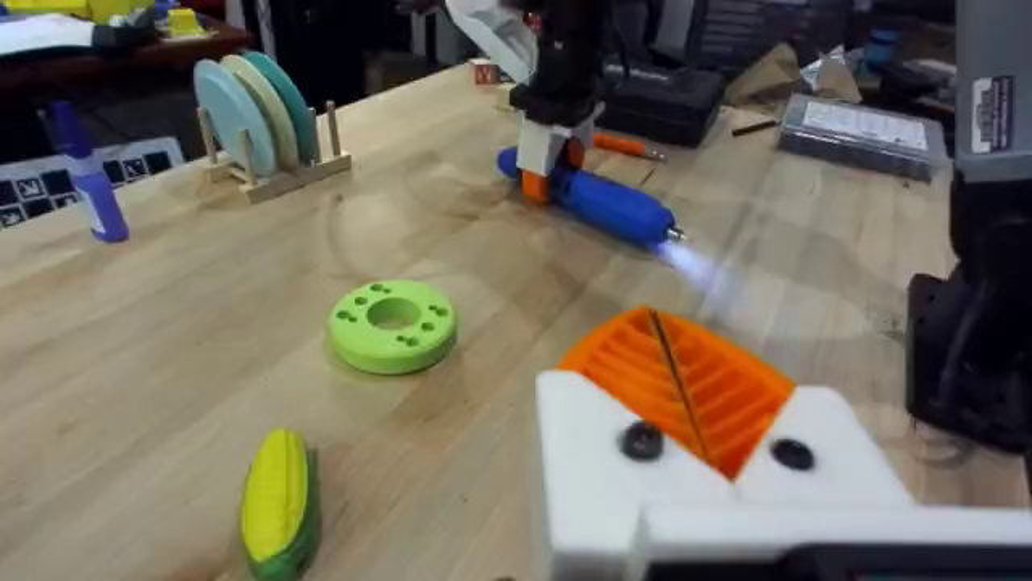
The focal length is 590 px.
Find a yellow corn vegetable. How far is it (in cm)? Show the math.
Pixel: (278, 496)
Endpoints: (241, 504), (318, 504)
Span in pixels = 318 - 241 = 77 px
Physical span ~ 3.6 cm
Distance from the camera = focal length * physical span / span in pixels = 590 * 3.6 / 77 = 27.6 cm
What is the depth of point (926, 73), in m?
1.675
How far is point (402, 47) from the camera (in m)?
2.700
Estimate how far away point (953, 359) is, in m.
0.409
